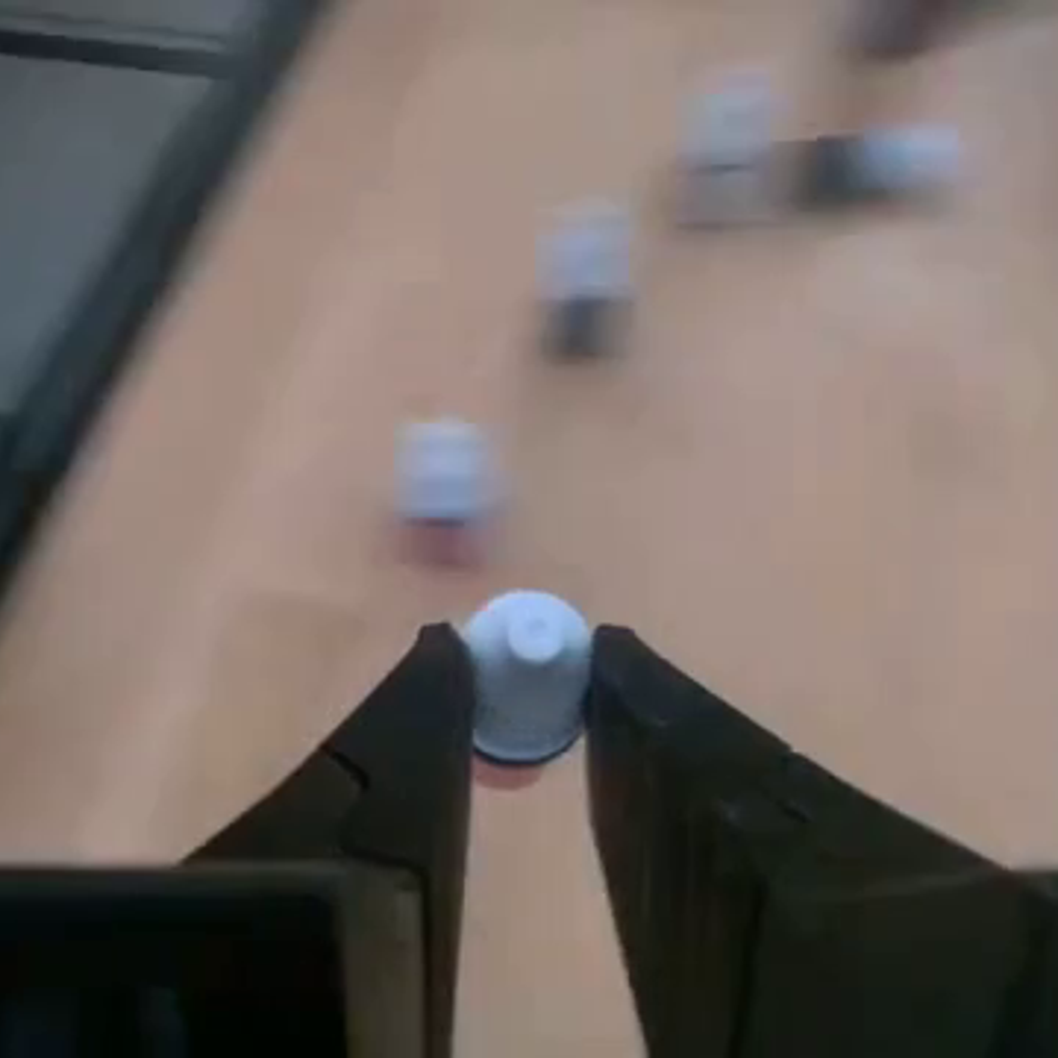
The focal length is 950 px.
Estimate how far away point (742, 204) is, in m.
0.295
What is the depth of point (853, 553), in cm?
23.3
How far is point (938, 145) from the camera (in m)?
0.284
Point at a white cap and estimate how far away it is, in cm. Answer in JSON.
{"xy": [530, 633], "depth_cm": 10.2}
